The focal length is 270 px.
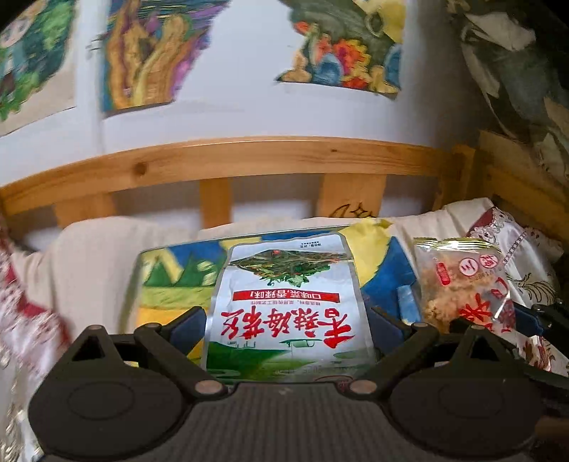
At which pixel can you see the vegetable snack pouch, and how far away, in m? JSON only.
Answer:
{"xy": [288, 302], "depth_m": 0.154}

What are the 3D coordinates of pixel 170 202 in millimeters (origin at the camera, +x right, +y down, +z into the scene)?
(-178, -68, 372)

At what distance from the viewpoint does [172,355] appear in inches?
2.89

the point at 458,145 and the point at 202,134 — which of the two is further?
the point at 458,145

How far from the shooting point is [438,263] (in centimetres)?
16.5

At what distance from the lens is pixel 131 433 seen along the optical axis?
3.8 centimetres

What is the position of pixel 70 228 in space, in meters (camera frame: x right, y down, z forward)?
(-0.322, -0.028, 0.295)

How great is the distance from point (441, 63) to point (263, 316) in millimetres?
593

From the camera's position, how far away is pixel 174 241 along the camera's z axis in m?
0.359

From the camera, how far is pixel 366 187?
42.4 centimetres

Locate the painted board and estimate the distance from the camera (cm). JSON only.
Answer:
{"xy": [171, 277], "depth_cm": 33.2}

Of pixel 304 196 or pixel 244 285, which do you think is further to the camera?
pixel 304 196

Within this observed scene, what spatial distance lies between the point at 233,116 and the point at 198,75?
0.093m

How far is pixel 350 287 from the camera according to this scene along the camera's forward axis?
162 mm

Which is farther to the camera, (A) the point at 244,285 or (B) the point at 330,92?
(B) the point at 330,92

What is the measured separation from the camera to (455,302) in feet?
0.468

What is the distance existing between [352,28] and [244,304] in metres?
0.467

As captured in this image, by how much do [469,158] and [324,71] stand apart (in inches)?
13.30

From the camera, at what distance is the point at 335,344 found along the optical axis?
13.4 cm
